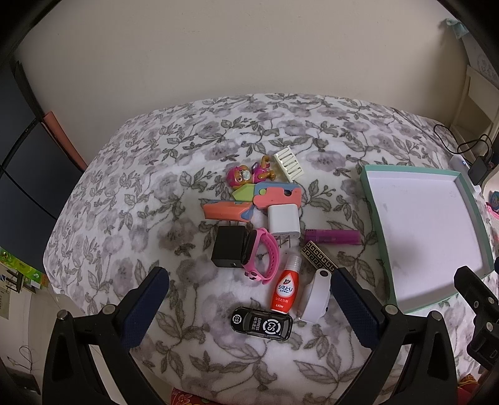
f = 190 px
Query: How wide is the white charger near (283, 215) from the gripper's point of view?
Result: 1.6 inches
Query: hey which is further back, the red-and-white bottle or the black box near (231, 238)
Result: the black box
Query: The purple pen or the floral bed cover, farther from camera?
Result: the floral bed cover
